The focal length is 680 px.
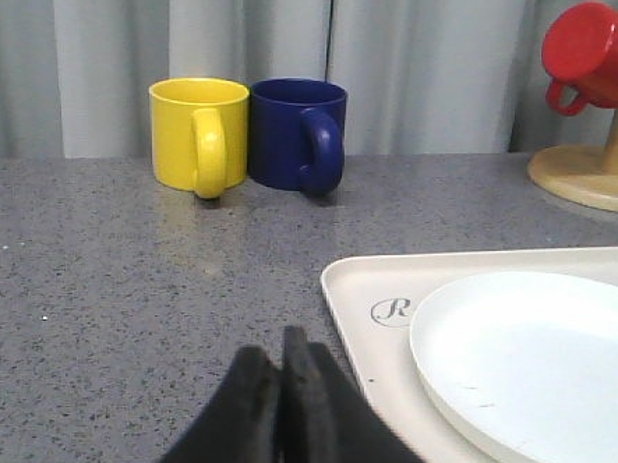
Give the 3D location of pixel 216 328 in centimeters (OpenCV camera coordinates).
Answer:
(-5.7, 6.0, 42.1)

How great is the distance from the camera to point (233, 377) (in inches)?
4.17

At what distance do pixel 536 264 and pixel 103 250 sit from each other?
1.051 ft

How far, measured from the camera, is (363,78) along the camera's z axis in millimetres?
684

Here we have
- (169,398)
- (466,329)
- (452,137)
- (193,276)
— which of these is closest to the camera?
(169,398)

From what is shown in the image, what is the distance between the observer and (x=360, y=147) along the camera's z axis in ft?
2.374

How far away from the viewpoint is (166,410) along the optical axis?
35.1 cm

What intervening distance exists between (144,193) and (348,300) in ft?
0.780

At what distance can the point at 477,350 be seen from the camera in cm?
41.4

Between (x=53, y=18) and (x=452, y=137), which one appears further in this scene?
(x=452, y=137)

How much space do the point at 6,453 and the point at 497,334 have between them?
0.285 m

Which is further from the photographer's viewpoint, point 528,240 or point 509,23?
point 509,23

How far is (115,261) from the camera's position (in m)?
0.488

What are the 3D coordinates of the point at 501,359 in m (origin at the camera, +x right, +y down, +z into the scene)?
(0.113, 0.075, 0.408)

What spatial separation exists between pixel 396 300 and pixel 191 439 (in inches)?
15.03

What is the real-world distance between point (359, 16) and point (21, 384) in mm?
449

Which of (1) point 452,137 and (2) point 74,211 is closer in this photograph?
(2) point 74,211

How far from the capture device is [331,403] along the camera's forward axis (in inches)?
3.75

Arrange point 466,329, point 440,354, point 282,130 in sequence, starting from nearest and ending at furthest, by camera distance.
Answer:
1. point 440,354
2. point 466,329
3. point 282,130

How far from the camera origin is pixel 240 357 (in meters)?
0.113

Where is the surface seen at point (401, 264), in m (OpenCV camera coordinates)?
(0.066, 0.024, 0.495)

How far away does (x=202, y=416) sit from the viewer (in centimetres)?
9.3

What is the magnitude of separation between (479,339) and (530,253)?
0.402 feet
